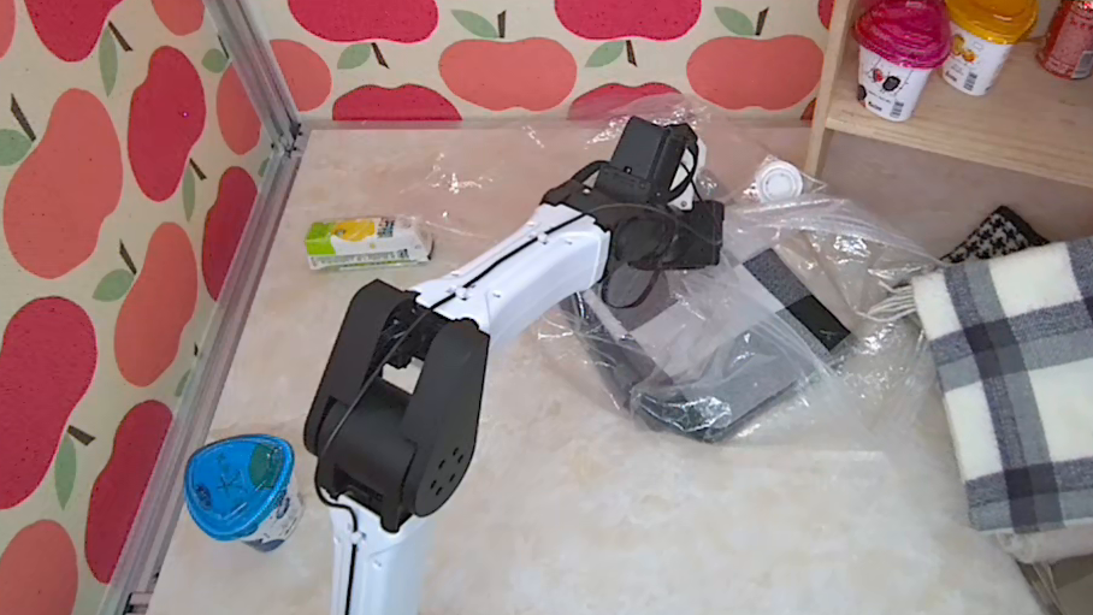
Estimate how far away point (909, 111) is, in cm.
93.3
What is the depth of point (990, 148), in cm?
92.6
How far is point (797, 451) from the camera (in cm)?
93.8
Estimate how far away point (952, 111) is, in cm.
95.9
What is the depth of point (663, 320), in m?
1.004
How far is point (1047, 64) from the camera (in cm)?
97.3
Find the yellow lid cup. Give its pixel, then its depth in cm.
(985, 21), 89.5 cm
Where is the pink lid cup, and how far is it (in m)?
(898, 39), 0.868 m
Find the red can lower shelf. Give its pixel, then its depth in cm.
(1074, 39), 93.0 cm
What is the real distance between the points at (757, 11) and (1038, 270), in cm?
49.8
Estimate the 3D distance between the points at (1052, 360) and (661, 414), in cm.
37.7
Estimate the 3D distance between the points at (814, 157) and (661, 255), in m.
0.255
